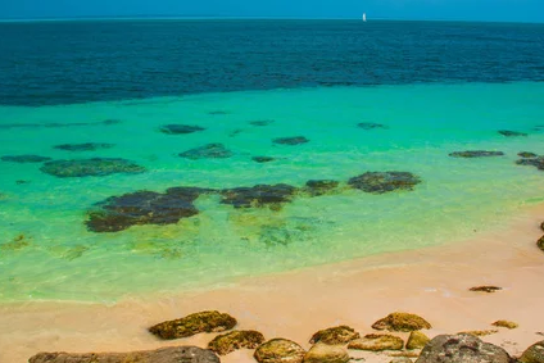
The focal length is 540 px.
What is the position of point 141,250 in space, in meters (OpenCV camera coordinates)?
(-2.76, 1.47, 11.57)

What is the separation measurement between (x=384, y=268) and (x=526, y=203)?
19.4 feet

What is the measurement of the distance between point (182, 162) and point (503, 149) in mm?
12190

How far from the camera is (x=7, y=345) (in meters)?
8.19

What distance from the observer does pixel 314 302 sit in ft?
30.7

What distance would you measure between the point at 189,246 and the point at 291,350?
475 centimetres

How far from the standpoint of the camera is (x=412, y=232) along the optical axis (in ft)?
40.8

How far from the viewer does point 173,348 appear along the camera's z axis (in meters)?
6.80

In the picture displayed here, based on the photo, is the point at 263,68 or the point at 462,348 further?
the point at 263,68

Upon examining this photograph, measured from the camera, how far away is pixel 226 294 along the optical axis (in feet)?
31.9

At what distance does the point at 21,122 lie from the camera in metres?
26.6

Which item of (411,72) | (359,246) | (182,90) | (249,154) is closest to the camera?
(359,246)

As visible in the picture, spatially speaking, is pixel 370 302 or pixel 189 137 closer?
pixel 370 302

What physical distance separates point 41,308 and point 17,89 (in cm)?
3012

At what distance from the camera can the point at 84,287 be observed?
10.0m

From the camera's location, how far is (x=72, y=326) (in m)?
8.76

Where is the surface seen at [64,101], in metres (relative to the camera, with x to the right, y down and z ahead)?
(-11.90, -4.56, 31.69)

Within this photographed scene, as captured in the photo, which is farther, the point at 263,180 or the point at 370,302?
the point at 263,180

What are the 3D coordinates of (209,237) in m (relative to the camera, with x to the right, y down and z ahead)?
(-1.39, 1.27, 12.21)

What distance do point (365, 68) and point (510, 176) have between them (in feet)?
108

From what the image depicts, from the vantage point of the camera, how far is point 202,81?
39440mm

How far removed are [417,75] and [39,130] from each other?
30553mm

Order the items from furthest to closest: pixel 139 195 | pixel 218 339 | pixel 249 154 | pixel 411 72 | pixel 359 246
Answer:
pixel 411 72 → pixel 249 154 → pixel 139 195 → pixel 359 246 → pixel 218 339
